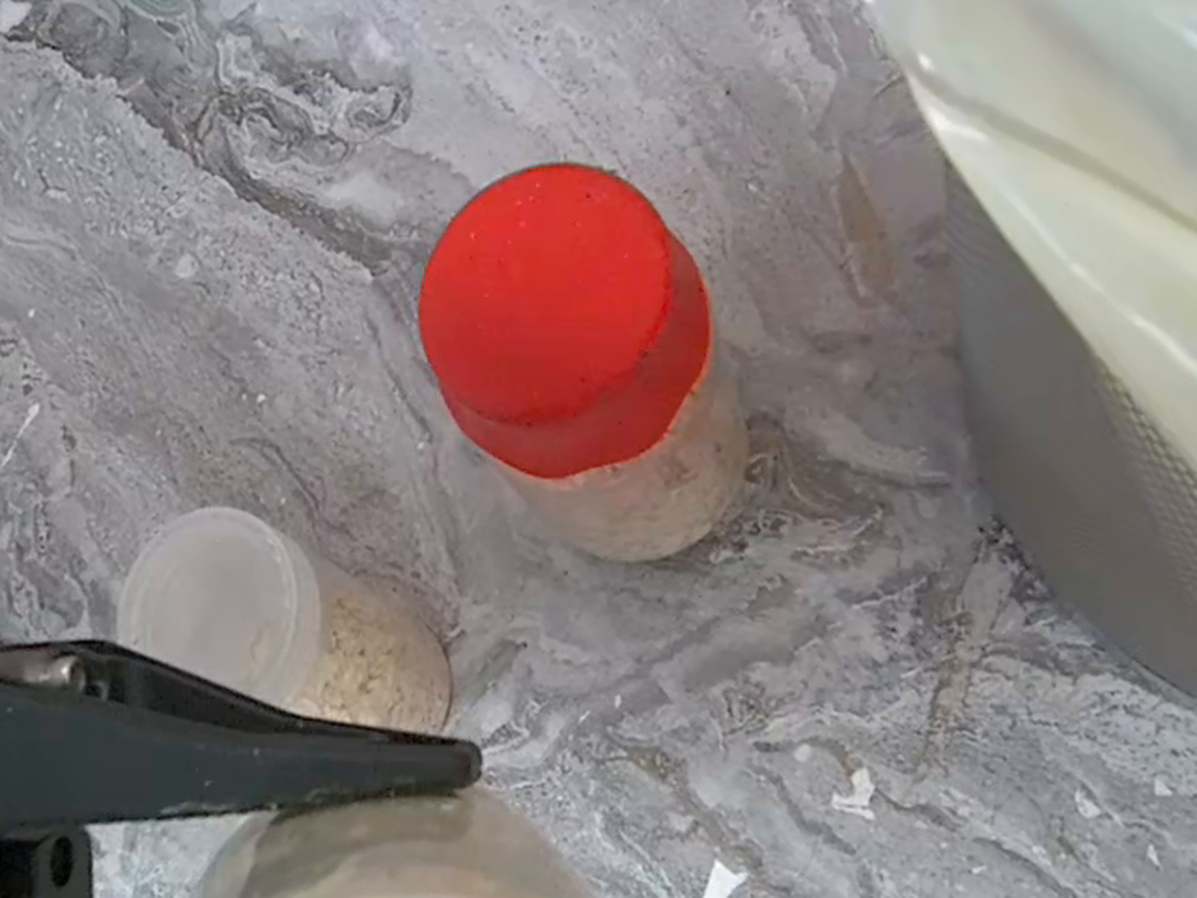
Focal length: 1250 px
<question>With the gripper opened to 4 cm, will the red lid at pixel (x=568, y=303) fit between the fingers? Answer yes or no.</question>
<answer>No.</answer>
